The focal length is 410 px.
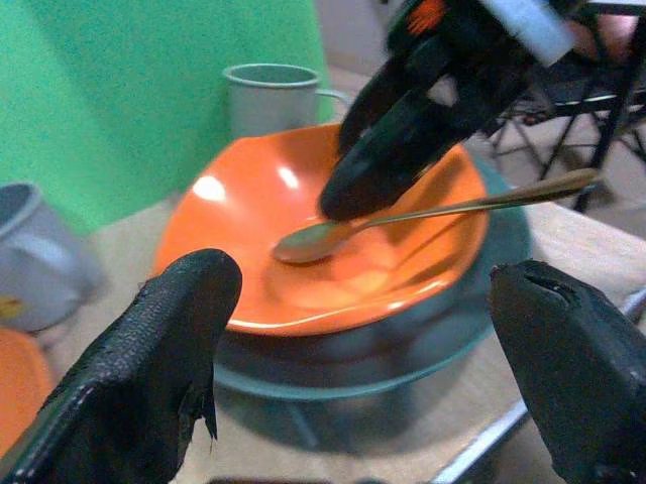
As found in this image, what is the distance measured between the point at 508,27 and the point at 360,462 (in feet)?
0.60

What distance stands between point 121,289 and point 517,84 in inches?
11.39

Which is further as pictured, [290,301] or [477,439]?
[290,301]

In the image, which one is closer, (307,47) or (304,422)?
(304,422)

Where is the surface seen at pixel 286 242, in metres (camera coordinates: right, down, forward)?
(-0.029, 0.002, 0.292)

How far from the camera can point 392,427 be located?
0.20m

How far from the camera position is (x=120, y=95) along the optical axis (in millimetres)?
336

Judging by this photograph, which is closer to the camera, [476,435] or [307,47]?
[476,435]

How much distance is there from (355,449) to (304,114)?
0.852ft

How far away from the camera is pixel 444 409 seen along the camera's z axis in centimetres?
19.7

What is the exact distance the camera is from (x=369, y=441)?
0.19 meters

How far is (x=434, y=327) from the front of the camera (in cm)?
20.5

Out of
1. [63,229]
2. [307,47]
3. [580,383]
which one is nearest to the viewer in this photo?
[580,383]

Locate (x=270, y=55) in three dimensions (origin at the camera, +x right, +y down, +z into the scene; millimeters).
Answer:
(-54, -172, 388)

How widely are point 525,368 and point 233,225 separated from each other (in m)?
0.23

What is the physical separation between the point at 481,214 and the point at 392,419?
10.7 centimetres

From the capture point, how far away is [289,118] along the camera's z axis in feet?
1.13

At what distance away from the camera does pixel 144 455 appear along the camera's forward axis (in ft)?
0.21

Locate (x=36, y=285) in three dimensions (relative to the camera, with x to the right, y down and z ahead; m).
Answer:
(-0.187, 0.030, 0.267)

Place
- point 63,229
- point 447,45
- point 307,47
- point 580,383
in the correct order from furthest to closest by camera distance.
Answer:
point 307,47, point 63,229, point 447,45, point 580,383

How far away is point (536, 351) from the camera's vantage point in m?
0.08

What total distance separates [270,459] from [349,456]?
39mm

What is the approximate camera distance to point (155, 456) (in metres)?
0.07
